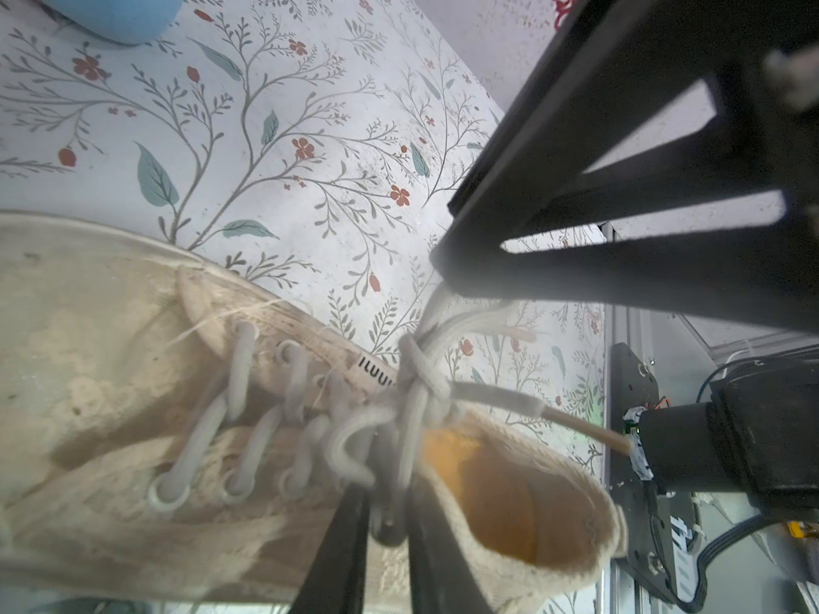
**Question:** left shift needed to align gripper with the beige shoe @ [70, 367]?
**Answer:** yes

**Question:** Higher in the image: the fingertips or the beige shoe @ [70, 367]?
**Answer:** the beige shoe @ [70, 367]

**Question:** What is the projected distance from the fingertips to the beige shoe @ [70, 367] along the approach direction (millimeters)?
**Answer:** 8

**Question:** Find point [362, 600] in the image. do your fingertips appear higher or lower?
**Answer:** higher

